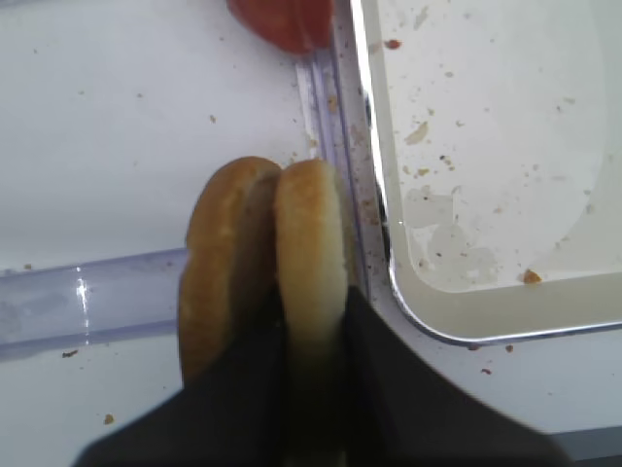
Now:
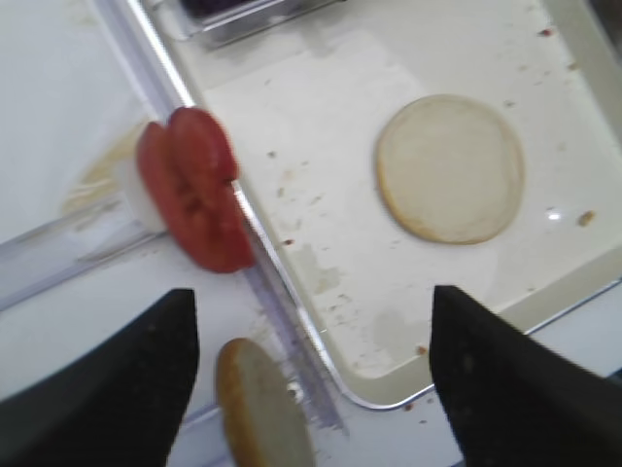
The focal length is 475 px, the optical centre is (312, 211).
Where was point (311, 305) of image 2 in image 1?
[394, 158]
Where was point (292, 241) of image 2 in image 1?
[398, 44]
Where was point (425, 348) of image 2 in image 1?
[539, 278]
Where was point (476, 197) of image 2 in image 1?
out of view
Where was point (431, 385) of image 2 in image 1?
[533, 333]
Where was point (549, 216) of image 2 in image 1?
out of view
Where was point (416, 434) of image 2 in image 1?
[472, 382]
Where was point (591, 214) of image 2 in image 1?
out of view
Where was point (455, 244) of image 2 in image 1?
out of view
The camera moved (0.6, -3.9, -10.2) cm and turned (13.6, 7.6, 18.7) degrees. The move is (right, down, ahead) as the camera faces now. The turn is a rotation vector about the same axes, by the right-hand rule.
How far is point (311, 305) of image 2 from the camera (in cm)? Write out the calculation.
In image 1: (394, 158)
Lens distortion: small
Corrected for the turn = (394, 158) rotated by (-13.6, -7.6, -18.7) degrees = (328, 256)
Parallax in y = 256 − 305 = -49 px
Pixels from centre = 256 − 211 = 45 px
Depth = (focal length × move down − pixels from centre × move ahead) ÷ parallax = (475 × (-3.9) − 45 × (-10.2)) ÷ (-49) = (-1852.5 − (-459)) ÷ (-49) = -1393.5 ÷ (-49) = 28.4 cm
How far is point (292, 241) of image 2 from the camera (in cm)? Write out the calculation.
In image 1: (398, 44)
Lens distortion: small
Corrected for the turn = (398, 44) rotated by (-13.6, -7.6, -18.7) degrees = (295, 155)
Parallax in y = 155 − 241 = -86 px
Pixels from centre = 155 − 211 = -56 px
Depth = (focal length × move down − pixels from centre × move ahead) ÷ parallax = (475 × (-3.9) − (-56) × (-10.2)) ÷ (-86) = (-1852.5 − 571.2) ÷ (-86) = -2423.7 ÷ (-86) = 28.2 cm
